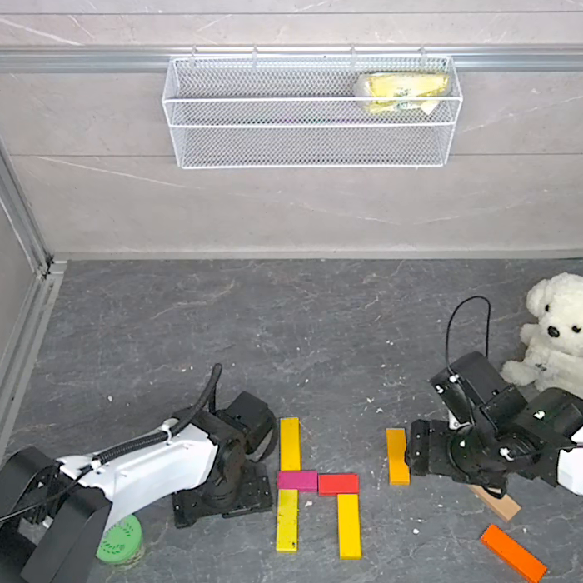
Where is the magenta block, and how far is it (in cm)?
(306, 479), 92.6 cm
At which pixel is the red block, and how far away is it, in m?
(330, 485), 0.919 m
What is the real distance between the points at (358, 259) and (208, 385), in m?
0.598
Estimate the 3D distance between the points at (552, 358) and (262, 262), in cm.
57.0
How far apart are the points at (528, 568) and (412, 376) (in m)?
0.342
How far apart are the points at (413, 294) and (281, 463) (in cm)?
43.5
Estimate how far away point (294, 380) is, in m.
1.047
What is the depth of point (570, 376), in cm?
97.1
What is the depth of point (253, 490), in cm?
81.9
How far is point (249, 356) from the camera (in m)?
1.082
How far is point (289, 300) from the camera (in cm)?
116.3
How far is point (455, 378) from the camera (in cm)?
63.5
